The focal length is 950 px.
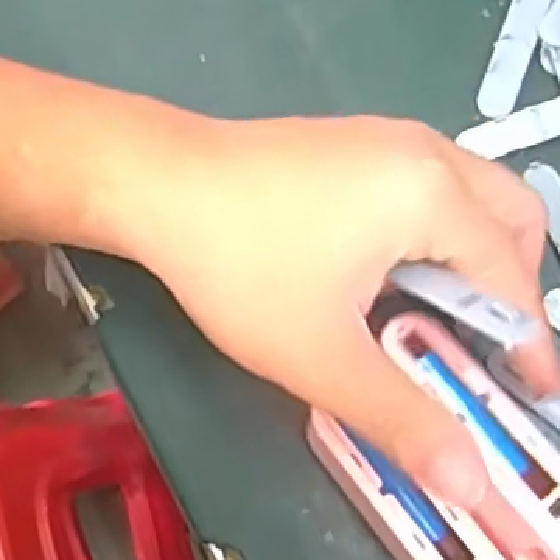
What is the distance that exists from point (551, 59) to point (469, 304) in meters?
0.162

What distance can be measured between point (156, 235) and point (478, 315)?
9.7 centimetres

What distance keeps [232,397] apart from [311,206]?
0.362 feet

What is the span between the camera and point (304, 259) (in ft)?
0.918

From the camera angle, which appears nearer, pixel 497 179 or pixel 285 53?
pixel 497 179

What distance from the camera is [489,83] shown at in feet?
1.262

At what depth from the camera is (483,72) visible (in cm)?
38.8

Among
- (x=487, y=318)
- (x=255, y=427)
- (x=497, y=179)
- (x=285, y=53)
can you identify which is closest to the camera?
(x=487, y=318)

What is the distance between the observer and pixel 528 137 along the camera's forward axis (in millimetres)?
377

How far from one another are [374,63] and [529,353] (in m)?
0.146

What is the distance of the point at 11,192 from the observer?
28.4 centimetres

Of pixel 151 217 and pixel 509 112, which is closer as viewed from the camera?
pixel 151 217

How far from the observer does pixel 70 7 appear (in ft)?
1.301

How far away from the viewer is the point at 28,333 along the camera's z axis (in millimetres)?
1121

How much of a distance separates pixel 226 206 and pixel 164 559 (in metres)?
0.647

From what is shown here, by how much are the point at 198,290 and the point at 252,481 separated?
97 mm

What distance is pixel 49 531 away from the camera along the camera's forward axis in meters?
0.633

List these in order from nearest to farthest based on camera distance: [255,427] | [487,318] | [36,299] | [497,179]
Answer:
[487,318]
[497,179]
[255,427]
[36,299]

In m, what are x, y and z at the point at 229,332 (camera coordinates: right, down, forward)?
(-0.015, 0.016, 0.286)

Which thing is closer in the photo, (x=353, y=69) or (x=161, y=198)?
(x=161, y=198)

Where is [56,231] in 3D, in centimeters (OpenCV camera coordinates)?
(-6.8, -1.5, 29.1)

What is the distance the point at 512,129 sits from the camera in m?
0.377

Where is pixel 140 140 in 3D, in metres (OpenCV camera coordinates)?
(-0.043, -0.043, 0.289)
